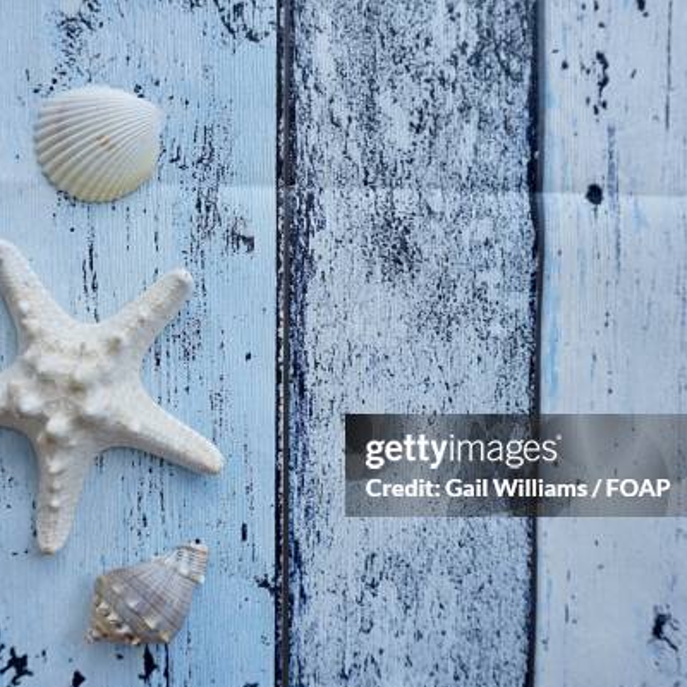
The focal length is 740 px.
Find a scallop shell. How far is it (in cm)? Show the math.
Position in the image: (98, 141)
Opposite edges: (36, 145), (158, 138)
Apparent size = sqrt((158 - 36)^2 + (145 - 138)^2) = 122 px
True size: about 3.8 cm
Depth = focal length * true size / apparent size = 740 * 3.8 / 122 = 23.0 cm
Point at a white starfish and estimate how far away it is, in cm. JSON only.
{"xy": [72, 389], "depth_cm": 21.9}
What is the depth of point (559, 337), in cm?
24.9
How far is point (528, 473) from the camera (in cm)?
24.9
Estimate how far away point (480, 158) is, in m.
0.248
